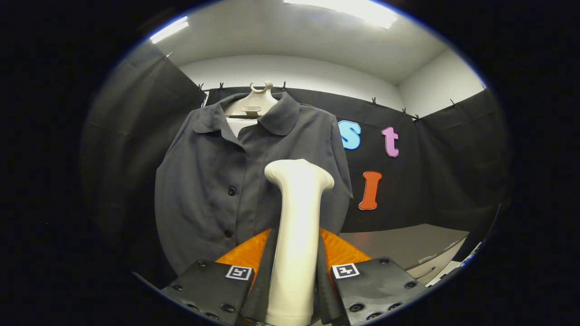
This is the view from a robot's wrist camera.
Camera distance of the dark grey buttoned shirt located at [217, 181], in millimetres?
Roughly 255 mm.
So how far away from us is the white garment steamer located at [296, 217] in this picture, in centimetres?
Roughly 12.2 cm.
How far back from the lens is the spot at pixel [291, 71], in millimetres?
Roughly 1742 mm.
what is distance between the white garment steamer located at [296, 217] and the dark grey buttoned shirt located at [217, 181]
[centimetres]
Roughly 20.1 cm.
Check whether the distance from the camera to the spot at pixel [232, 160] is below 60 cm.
Yes.
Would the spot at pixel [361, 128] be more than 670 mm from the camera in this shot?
Yes.
